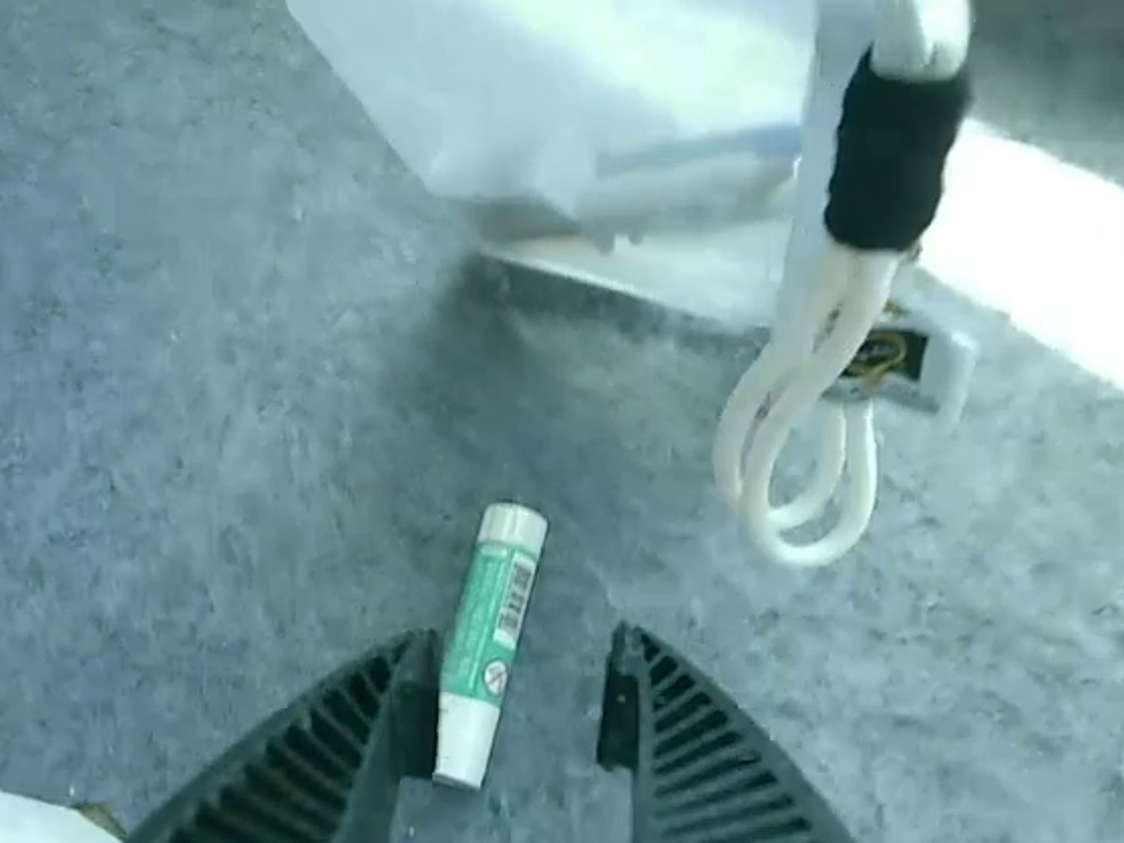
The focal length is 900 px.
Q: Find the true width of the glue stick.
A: 0.019 metres
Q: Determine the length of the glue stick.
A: 0.083 metres
